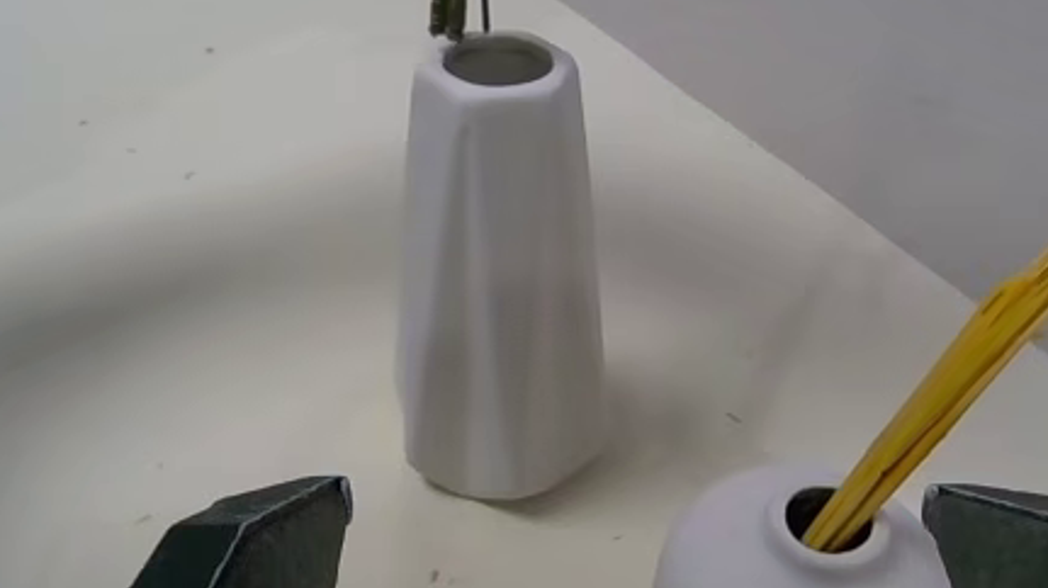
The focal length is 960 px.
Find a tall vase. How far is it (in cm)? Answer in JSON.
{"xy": [499, 309], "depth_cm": 27.5}
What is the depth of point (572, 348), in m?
0.296
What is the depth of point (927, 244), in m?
0.449
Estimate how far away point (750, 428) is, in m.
0.356
